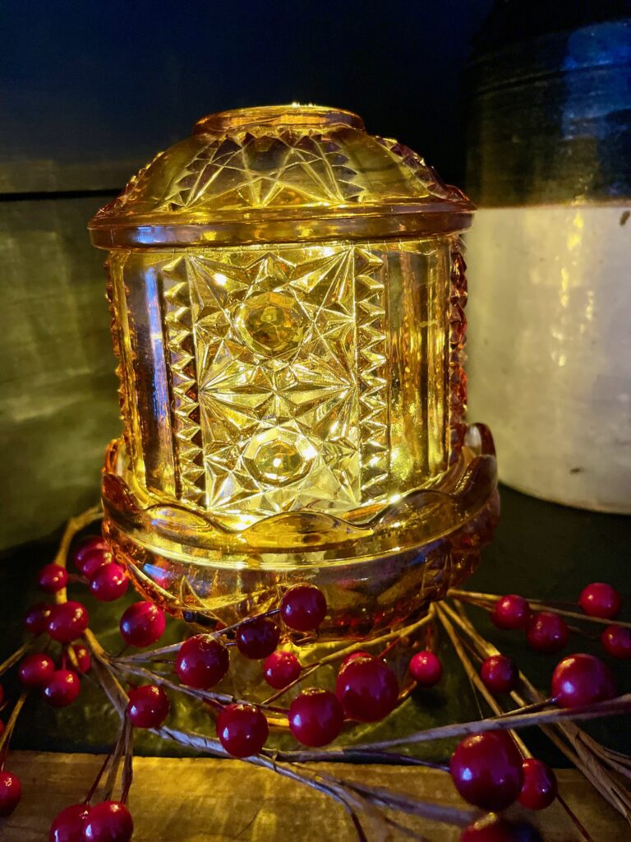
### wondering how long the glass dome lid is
about 3.9 inches

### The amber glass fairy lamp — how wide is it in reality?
about 3.7 inches

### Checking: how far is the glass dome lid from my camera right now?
about 10.0 inches

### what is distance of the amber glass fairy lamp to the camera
about 10.6 inches

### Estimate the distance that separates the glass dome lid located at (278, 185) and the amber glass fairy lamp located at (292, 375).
about 2.0 inches

